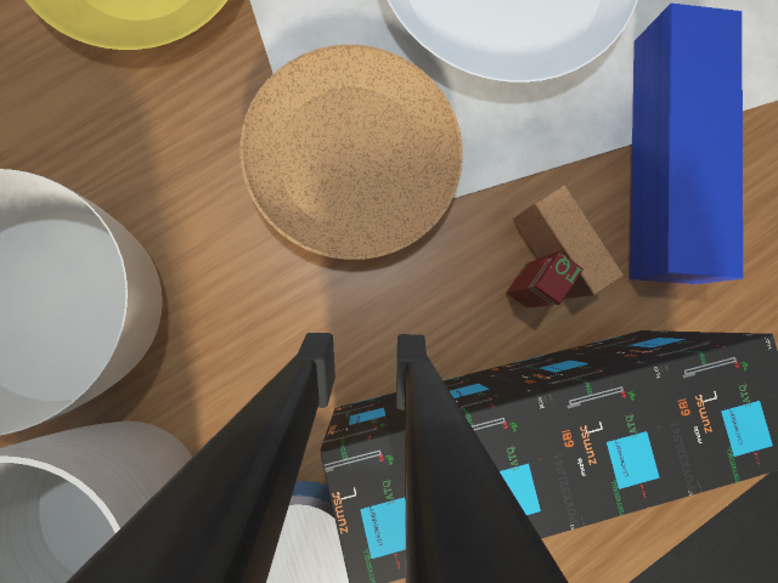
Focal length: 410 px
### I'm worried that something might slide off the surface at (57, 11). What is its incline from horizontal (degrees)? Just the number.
24

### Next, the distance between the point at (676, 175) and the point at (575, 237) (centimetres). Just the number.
9

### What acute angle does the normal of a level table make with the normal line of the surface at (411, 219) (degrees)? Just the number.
28

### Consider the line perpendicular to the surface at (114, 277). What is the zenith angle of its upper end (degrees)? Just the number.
0

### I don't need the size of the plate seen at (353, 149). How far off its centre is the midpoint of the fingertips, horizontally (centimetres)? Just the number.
14

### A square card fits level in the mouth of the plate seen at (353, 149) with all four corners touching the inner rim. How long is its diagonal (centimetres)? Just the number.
16

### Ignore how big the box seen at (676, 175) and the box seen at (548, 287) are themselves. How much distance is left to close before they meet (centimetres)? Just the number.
7

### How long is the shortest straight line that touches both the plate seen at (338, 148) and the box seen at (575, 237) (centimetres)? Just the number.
5

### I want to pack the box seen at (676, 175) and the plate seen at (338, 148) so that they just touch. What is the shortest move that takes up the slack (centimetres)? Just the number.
15

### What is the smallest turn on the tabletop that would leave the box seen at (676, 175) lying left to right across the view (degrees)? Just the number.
86

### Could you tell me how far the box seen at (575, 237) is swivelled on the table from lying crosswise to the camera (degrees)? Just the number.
58

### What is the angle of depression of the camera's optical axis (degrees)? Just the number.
84

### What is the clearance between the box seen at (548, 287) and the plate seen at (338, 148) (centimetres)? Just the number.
8

